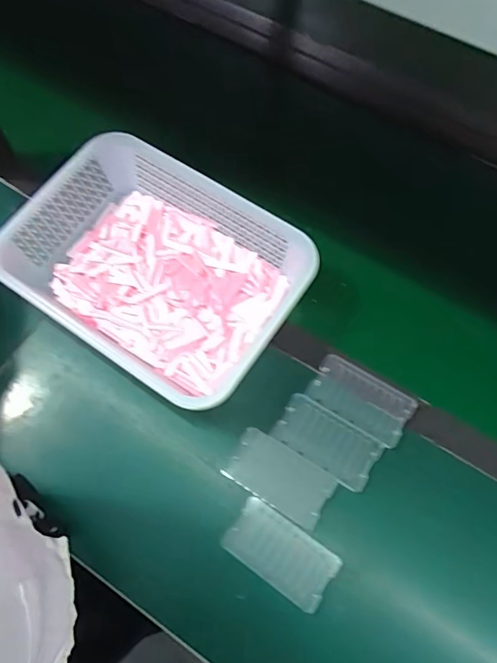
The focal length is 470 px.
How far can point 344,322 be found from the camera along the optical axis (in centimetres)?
63.4

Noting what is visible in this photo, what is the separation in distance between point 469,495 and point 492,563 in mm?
77

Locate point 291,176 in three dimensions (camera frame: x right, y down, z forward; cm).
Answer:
(6.6, -23.9, 73.5)

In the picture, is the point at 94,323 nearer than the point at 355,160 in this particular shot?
Yes

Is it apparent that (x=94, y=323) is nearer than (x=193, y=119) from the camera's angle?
Yes

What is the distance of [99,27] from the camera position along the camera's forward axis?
2.345 ft

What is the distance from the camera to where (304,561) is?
49.7cm

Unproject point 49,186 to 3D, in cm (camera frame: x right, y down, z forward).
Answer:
(-24.5, -17.9, 57.9)

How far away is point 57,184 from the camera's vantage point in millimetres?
586

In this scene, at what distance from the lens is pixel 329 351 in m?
0.587

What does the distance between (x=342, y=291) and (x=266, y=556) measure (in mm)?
345

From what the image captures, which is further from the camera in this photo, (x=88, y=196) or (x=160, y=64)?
(x=160, y=64)

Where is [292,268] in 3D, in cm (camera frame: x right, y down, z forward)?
(5.7, -8.0, 60.4)

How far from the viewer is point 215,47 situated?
2.399 feet

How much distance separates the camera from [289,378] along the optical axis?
0.571m

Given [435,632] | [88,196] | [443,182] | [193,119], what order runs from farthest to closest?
[193,119] → [443,182] → [88,196] → [435,632]

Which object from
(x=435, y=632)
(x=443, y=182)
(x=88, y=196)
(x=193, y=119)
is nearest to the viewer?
(x=435, y=632)

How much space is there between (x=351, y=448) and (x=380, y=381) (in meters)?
0.091

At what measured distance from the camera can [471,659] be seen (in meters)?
0.502

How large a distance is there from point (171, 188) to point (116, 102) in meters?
0.242

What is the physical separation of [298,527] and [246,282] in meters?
0.304

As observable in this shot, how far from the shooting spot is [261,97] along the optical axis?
2.468 ft

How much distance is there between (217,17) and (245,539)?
2.531 ft
